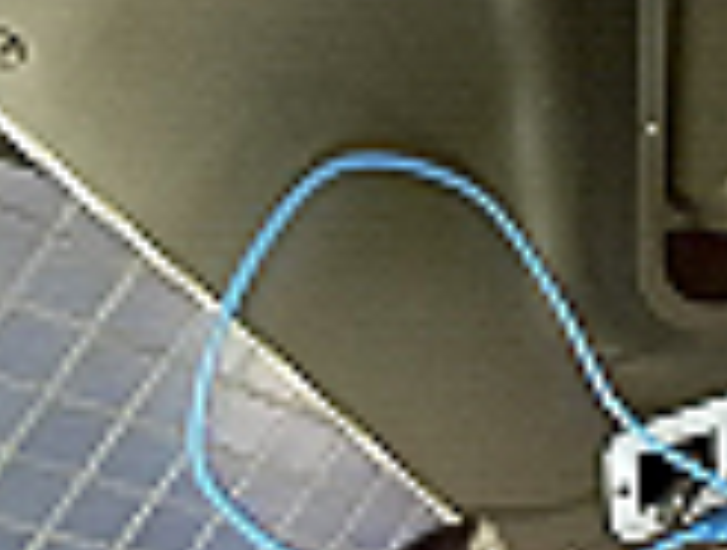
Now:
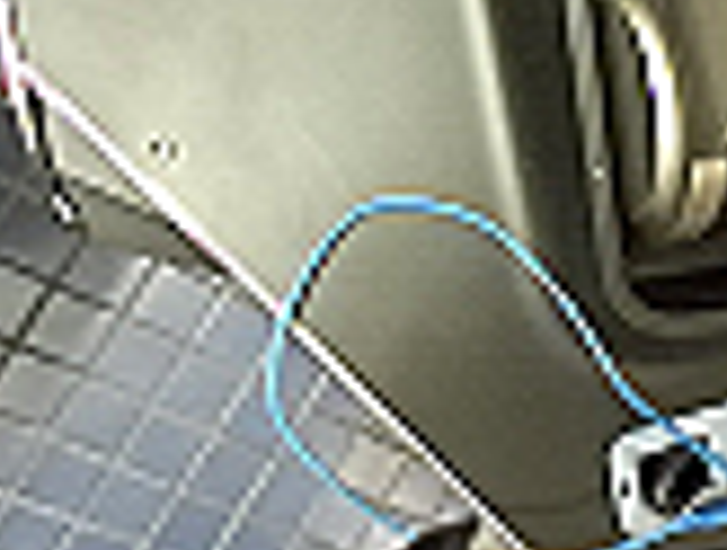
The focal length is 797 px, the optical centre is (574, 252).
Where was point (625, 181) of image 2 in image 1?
[681, 147]
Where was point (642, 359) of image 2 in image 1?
[660, 349]
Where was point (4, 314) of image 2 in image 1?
out of view
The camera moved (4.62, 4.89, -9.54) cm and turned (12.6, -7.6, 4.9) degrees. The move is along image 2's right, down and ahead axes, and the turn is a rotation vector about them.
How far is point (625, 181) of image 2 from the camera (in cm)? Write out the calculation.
Same point in image 1: (681, 147)
Lens distortion: small
Corrected for the turn = (681, 147) rotated by (-12.6, 7.6, -4.9) degrees = (788, 309)
Shift in x = 788 − 625 = 163 px
Pixels from centre = 788 − 574 = 214 px
Depth = (focal length × move right − pixels from centre × move ahead) / shift = (797 × 4.62 − 214 × (-9.54)) / 163 = (3682.14 − (-2041.56)) / 163 = 5723.7 / 163 = 35.1 cm
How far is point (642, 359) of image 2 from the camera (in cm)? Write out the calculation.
Same point in image 1: (660, 349)
Lens distortion: small
Corrected for the turn = (660, 349) rotated by (-12.6, 7.6, -4.9) degrees = (794, 526)
Shift in y = 526 − 359 = 167 px
Pixels from centre = 526 − 252 = 274 px
Depth = (focal length × move down − pixels from centre × move ahead) / shift = (797 × 4.89 − 274 × (-9.54)) / 167 = (3897.33 − (-2613.96)) / 167 = 6511.29 / 167 = 39.0 cm
